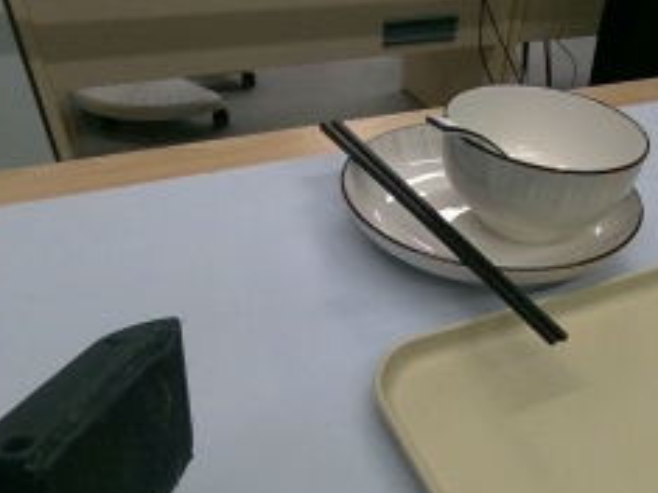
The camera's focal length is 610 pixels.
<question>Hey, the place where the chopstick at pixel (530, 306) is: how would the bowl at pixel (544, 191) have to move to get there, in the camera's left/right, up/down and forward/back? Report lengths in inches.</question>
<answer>left by 0.6 / down by 2.3 / back by 1.5</answer>
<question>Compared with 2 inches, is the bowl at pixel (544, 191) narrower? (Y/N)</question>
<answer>N</answer>
